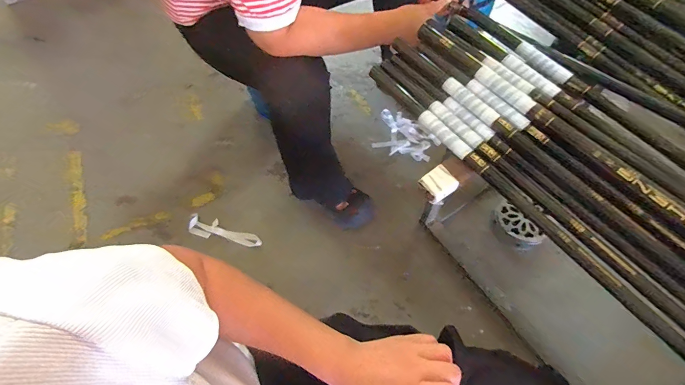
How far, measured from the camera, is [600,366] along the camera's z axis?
0.706 m

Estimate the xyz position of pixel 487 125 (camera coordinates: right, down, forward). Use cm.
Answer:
(19.1, -8.9, 44.6)

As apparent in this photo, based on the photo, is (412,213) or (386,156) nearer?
(412,213)

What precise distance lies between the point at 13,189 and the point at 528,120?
5.001 feet

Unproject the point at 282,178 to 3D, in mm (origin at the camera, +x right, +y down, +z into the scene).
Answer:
(-180, -43, 1016)

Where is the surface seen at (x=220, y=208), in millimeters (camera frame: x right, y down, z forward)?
(-366, 48, 1013)

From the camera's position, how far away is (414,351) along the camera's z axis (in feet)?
1.206

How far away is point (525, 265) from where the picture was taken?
81.0cm

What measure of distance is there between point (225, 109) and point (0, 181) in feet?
2.651

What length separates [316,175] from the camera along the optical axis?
0.900 m

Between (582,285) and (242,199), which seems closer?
(582,285)

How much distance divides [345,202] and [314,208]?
8.9 centimetres

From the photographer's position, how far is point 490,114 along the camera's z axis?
0.443m

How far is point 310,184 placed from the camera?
0.909 metres

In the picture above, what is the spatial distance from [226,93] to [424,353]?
3.404 ft

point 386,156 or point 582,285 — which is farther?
point 386,156

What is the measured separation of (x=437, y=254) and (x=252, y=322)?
2.029 feet

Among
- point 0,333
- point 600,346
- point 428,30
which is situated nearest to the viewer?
point 0,333

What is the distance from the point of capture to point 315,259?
877 mm

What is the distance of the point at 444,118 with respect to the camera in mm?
465

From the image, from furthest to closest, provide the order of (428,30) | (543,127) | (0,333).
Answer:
(428,30) > (543,127) > (0,333)

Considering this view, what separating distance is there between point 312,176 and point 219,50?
0.375 metres

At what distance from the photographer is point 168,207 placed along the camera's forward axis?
39.99 inches
